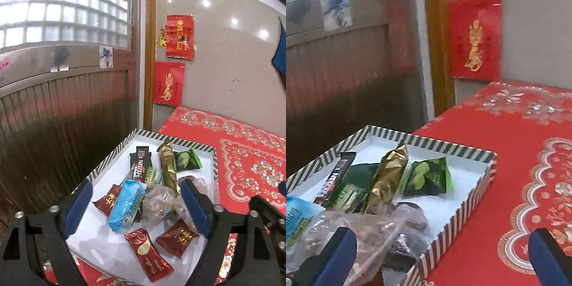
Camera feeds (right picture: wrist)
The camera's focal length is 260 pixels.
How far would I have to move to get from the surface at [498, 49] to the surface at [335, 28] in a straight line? Approximately 457 millimetres.
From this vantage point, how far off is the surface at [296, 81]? Approximately 471 millimetres.
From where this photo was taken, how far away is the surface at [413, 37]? Approximately 734 millimetres.
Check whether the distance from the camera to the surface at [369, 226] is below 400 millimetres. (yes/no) Yes.
